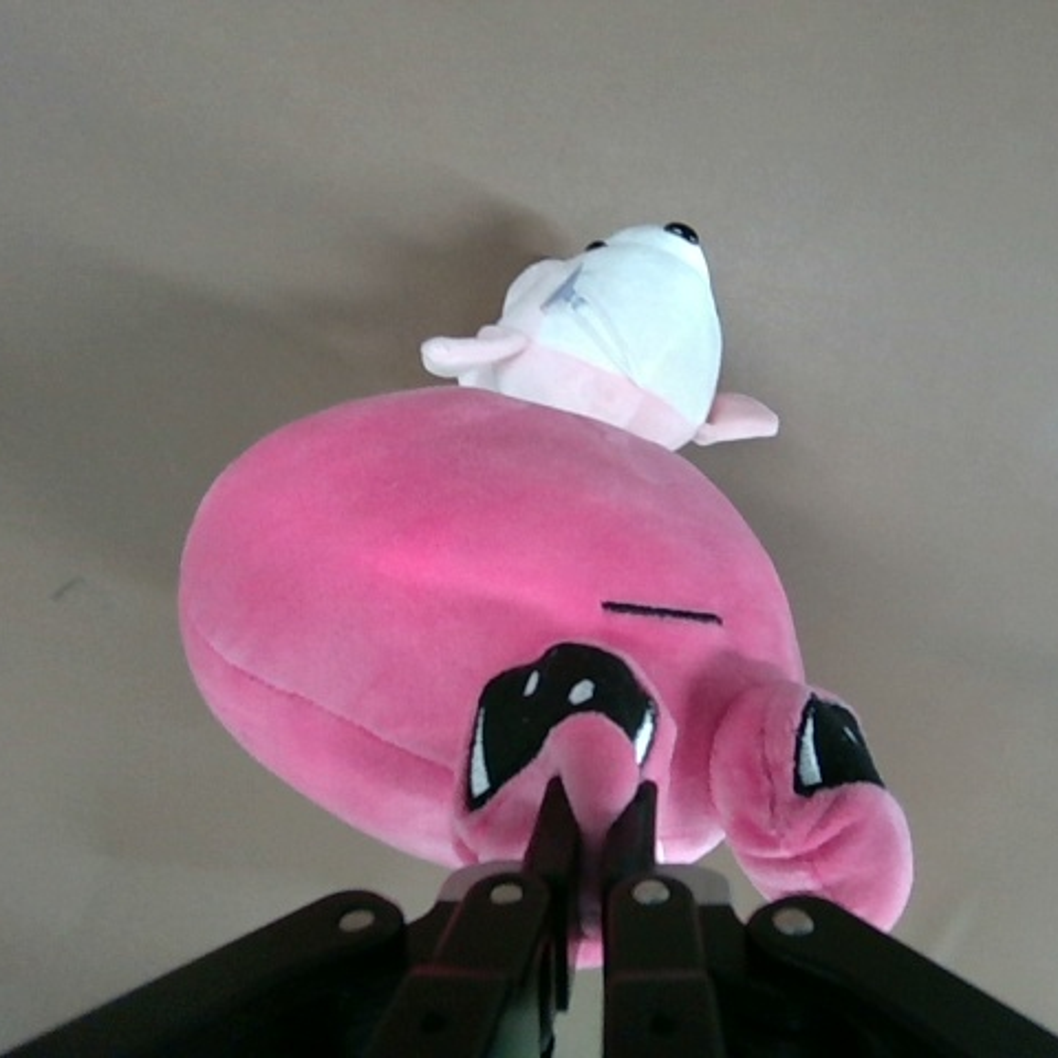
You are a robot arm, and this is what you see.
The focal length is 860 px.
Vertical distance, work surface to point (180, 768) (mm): 0
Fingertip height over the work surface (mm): 378
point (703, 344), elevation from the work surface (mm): 148
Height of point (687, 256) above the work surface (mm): 141
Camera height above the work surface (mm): 503
